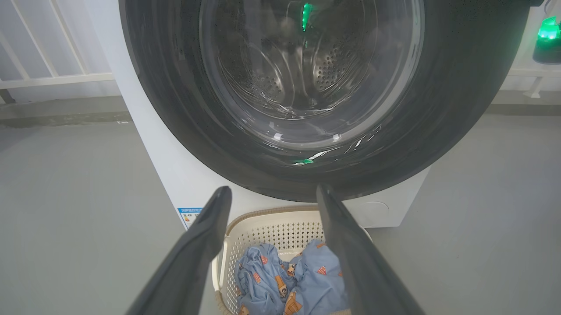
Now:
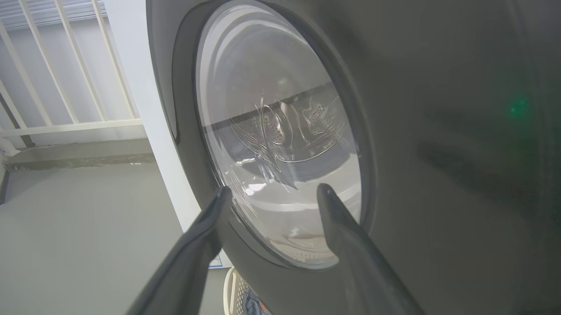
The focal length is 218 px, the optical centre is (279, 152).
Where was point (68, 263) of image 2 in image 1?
[50, 225]
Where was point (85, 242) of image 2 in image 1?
[69, 204]
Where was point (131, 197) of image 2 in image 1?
[118, 158]
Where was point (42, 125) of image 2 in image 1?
[18, 78]
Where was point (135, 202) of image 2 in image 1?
[122, 163]
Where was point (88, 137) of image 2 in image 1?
[70, 93]
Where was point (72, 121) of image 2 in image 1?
[50, 74]
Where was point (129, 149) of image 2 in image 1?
[115, 106]
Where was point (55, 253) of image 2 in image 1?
[37, 215]
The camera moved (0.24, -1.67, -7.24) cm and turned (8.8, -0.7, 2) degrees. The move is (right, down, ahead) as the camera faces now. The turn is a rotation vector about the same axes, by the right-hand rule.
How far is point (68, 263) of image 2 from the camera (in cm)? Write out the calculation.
In image 1: (50, 225)
Lens distortion: too large to triangulate
Depth ≈ 66.7 cm
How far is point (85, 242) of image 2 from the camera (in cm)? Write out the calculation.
In image 1: (69, 204)
Lens distortion: too large to triangulate
Depth ≈ 74.0 cm
